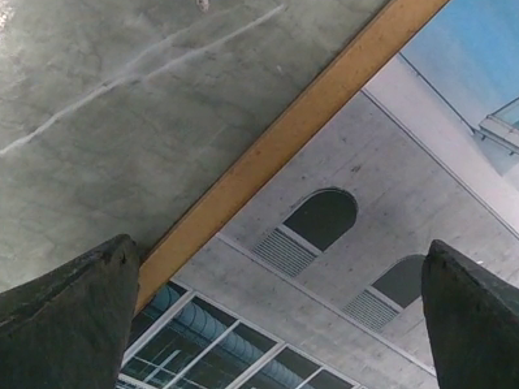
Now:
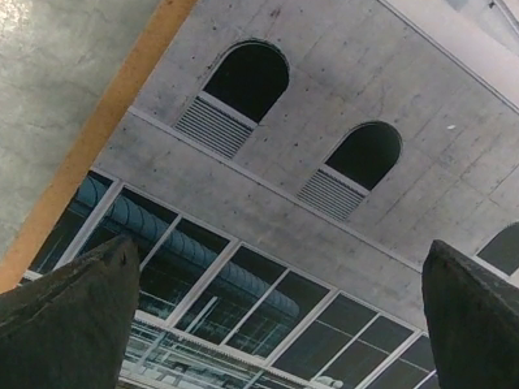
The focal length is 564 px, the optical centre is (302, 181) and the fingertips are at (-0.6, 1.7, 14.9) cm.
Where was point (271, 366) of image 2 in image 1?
out of view
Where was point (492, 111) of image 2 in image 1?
[514, 251]
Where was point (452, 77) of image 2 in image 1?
[487, 224]
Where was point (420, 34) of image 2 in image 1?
[468, 191]
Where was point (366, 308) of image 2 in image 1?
out of view
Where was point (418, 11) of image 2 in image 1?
[470, 173]
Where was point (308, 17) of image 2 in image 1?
[382, 173]
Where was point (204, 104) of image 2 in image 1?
[281, 234]
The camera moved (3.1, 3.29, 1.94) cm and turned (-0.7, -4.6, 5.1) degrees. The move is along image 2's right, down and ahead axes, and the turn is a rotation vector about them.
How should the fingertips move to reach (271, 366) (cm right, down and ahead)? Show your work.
In image 1: out of view, so can't triangulate
Estimated depth ≈ 18.7 cm
Right of the camera = (x - centre x) · depth / focal length = (271 - 302) · 18.7 / 564 = -1.0 cm
Down from the camera = (y - centre y) · depth / focal length = (366 - 181) · 18.7 / 564 = 6.1 cm
Offset = (right, down, depth) - fingertips = (-1.0, 6.1, 18.7) - (-0.6, 1.7, 14.9) = (-0.4, 4.4, 3.8) cm
Between the fingers? no
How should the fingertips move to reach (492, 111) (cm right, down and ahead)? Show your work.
In image 1: (514, 251)
Lens distortion: small
With the camera's turn undone = (514, 251) rotated by (0.7, 4.6, -5.1) degrees = (572, 225)
Disparity in y = 225 - 111 = 114 px
Pixels from centre = 225 - 181 = 44 px
Depth = (focal length · move down - pixels from centre · move ahead) / disparity = (564 · 3.29 - 44 · 1.94) / 114 = (1855.56 - 85.36) / 114 = 1770.2 / 114 = 15.5 cm
Right of the camera = (x - centre x) · depth / focal length = (492 - 302) · 15.5 / 564 = 5.2 cm
Down from the camera = (y - centre y) · depth / focal length = (111 - 181) · 15.5 / 564 = -1.9 cm
Offset = (right, down, depth) - fingertips = (5.2, -1.9, 15.5) - (-0.6, 1.7, 14.9) = (5.8, -3.6, 0.6) cm
Between the fingers? no
